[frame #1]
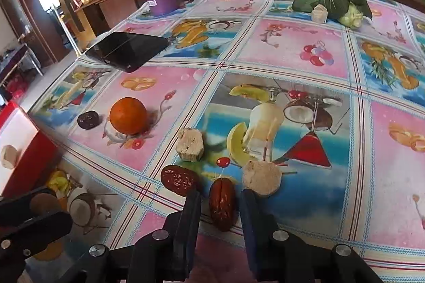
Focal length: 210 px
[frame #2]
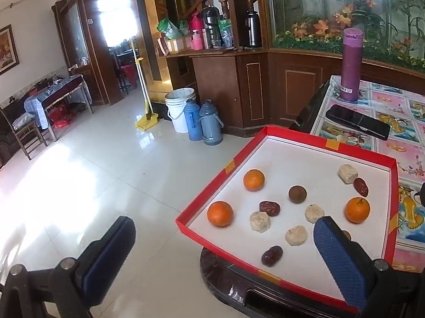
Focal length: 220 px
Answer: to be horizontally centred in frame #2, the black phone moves left.
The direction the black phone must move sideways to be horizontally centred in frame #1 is right.
